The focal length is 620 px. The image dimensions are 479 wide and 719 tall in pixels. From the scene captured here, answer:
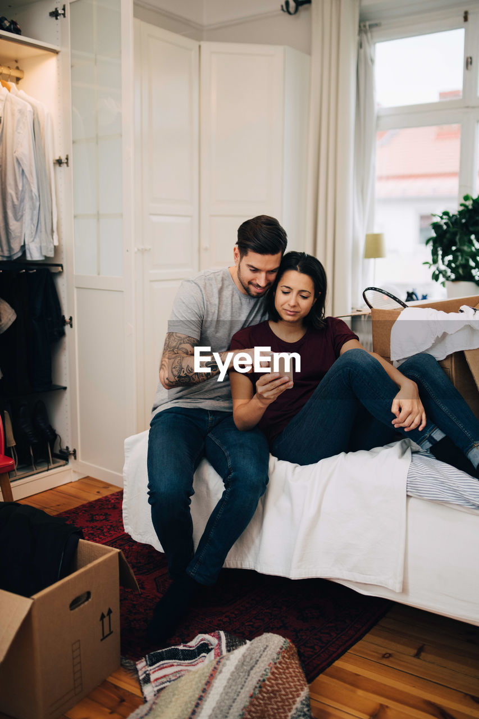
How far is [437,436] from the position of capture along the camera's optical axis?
1755 mm

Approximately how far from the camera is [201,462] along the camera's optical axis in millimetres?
1927

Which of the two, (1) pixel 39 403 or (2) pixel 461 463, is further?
(1) pixel 39 403

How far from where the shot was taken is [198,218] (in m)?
3.46

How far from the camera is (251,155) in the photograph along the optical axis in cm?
343

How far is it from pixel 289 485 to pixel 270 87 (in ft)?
8.05

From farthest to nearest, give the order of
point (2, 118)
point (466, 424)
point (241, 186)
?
1. point (241, 186)
2. point (2, 118)
3. point (466, 424)

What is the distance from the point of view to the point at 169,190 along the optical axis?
10.7ft

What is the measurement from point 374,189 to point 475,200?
782 millimetres

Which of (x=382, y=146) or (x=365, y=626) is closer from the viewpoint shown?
(x=365, y=626)

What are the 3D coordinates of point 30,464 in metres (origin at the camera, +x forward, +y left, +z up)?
(3.03, 1.03, -0.51)

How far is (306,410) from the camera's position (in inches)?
72.2

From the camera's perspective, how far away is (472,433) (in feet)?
5.57

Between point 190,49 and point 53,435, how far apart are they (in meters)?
2.15

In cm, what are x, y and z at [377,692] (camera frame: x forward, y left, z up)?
(151, -34, -81)

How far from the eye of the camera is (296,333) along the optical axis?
78.1 inches

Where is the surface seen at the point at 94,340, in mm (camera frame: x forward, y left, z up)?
(2955, 697, 90)

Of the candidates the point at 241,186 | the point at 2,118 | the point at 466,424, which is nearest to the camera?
the point at 466,424

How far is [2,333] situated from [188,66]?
173cm

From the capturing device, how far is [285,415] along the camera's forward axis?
1.95m

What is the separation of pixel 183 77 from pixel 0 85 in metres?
0.96

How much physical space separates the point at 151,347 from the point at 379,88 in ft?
7.08

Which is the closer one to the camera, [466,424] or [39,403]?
[466,424]
